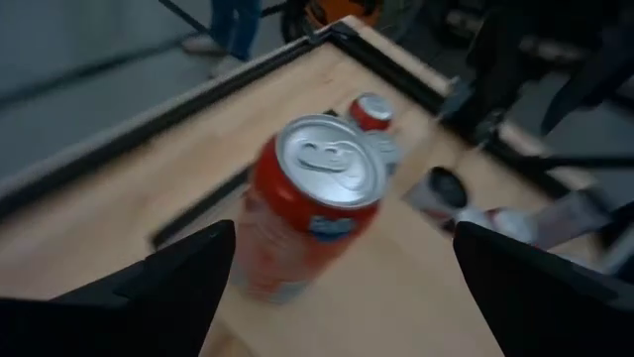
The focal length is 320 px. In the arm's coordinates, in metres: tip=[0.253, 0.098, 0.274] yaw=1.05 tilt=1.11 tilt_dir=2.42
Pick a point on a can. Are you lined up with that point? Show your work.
Can: at (315, 191)
Going straight down, the gripper lands at: (258, 341)
Gap right in the picture: about -0.008 m (measured in the arm's xy plane; from this camera angle, the point appears right of the landing spot)
Gap up in the picture: about 0.026 m
Picture right, in the arm's axes = (cos(yaw), sin(yaw)) = (cos(1.05), sin(1.05)) = (0.498, 0.867)
Picture up, in the arm's axes = (-sin(yaw), cos(yaw)) = (-0.867, 0.498)
Move = gap right * picture right + gap up * picture up = -0.008 * (0.498, 0.867) + 0.026 * (-0.867, 0.498) = (-0.027, 0.006) m
Goal = tip + move = (0.253, 0.098) + (-0.027, 0.006) = (0.226, 0.104) m
Length of the move = sqrt((-0.027)^2 + 0.006^2) = 0.028 m
Lined up (within 0.02 m)? 0.028 >= 0.02, so no
